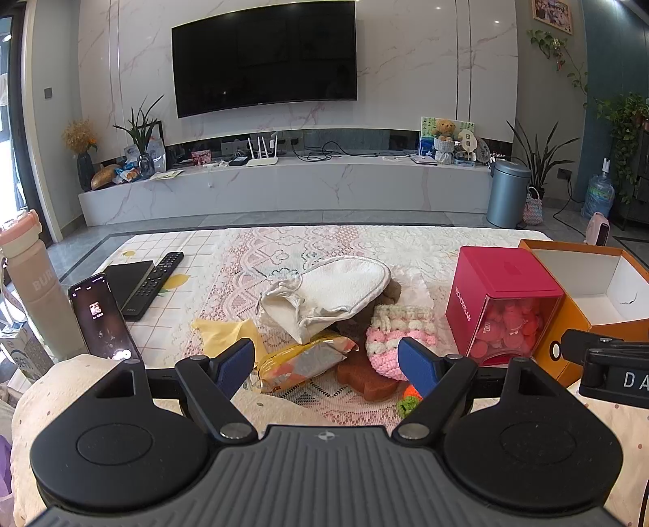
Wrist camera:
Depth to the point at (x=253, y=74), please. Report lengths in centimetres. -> 155.4 cm
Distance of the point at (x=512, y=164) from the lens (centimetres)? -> 149.5 cm
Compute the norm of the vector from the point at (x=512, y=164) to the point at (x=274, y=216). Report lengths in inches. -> 59.9 in
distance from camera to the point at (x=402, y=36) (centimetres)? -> 144.6 cm
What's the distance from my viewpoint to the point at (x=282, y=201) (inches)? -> 73.1 in
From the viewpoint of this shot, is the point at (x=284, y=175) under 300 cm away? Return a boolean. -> True
